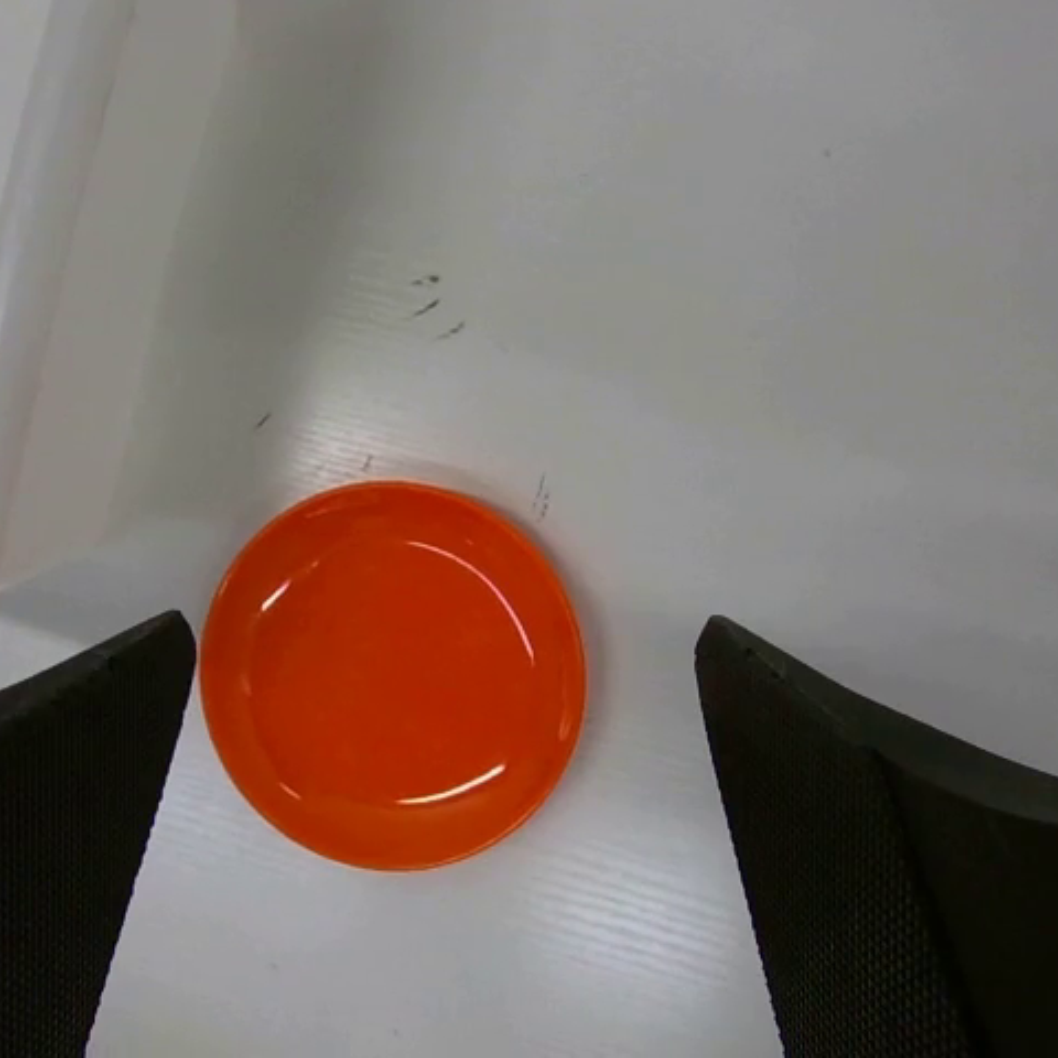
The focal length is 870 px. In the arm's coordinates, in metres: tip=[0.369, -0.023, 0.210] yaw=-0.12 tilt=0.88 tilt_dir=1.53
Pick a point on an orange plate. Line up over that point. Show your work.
Orange plate: pixel (395, 655)
Spot straight below the gripper: (512, 576)
Offset right in the picture: about -0.047 m
Offset up in the picture: about -0.032 m
Picture right, in the arm's axes = (cos(yaw), sin(yaw)) = (cos(-0.12), sin(-0.12)) = (0.993, -0.120)
Picture up, in the arm's axes = (-sin(yaw), cos(yaw)) = (0.120, 0.993)
Move = offset right * picture right + offset up * picture up = -0.047 * (0.993, -0.120) + (-0.032) * (0.120, 0.993) = (-0.051, -0.026) m
Target = tip + move = (0.369, -0.023) + (-0.051, -0.026) = (0.318, -0.049) m
Length of the move = sqrt((-0.051)^2 + (-0.026)^2) = 0.057 m
Lined up before the move (within 0.02 m)? 0.057 >= 0.02, so no
